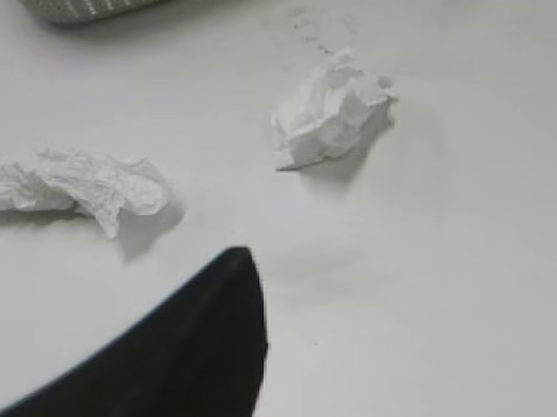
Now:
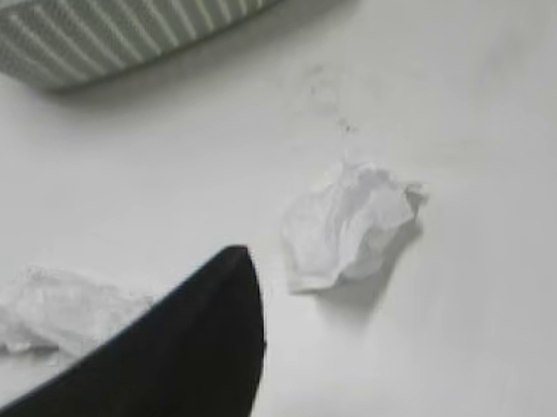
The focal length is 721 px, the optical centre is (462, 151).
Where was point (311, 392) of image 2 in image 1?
[298, 241]
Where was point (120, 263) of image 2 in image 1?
[119, 151]
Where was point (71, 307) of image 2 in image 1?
[77, 167]
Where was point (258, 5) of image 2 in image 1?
out of view
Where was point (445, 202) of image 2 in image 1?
[415, 101]
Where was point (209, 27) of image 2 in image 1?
out of view
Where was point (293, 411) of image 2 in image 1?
[282, 256]
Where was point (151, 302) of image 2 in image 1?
[150, 168]
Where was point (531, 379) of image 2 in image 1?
[496, 225]
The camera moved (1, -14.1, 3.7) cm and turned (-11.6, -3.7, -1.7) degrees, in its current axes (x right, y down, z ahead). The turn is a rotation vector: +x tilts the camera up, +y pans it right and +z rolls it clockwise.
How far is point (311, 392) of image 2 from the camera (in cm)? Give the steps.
Match in image 1: (298, 241)
Lens distortion: small
Corrected for the turn = (298, 241) rotated by (11.6, 3.7, 1.7) degrees = (347, 90)
Parallax in y = 90 - 392 = -302 px
Pixels from centre = 90 - 151 = -61 px
Depth = (focal length * move down - pixels from centre * move ahead) / parallax = (721 * (-14.1) - (-61) * 3.7) / (-302) = (-10166.1 - (-225.7)) / (-302) = -9940.4 / (-302) = 32.9 cm
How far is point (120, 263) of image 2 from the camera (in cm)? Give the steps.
Match in image 1: (119, 151)
Lens distortion: small
Corrected for the turn = (119, 151) rotated by (11.6, 3.7, 1.7) degrees = (170, -4)
Parallax in y = -4 - 263 = -267 px
Pixels from centre = -4 - 151 = -155 px
Depth = (focal length * move down - pixels from centre * move ahead) / parallax = (721 * (-14.1) - (-155) * 3.7) / (-267) = (-10166.1 - (-573.5)) / (-267) = -9592.6 / (-267) = 35.9 cm
